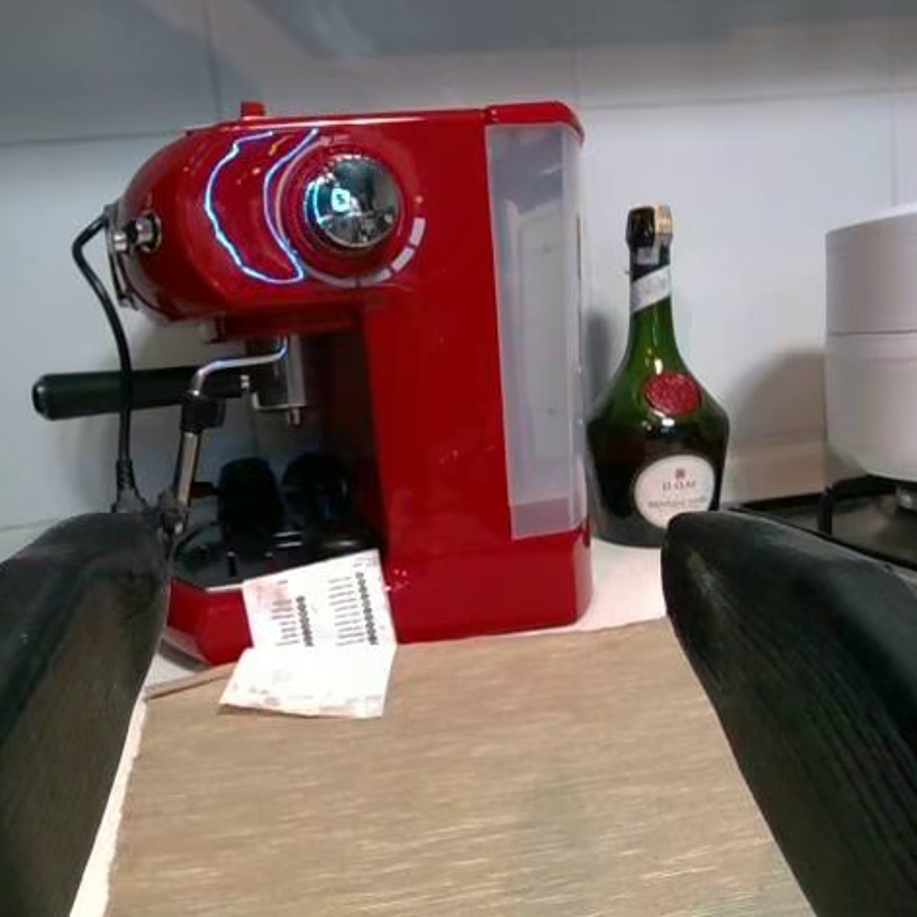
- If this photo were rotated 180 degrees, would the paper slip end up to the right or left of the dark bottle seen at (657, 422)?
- right
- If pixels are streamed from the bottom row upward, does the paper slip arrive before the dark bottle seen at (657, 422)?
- yes
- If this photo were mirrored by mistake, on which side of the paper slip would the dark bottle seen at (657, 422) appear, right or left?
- left
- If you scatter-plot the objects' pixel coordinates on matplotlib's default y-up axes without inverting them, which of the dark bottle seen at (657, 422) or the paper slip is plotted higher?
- the paper slip
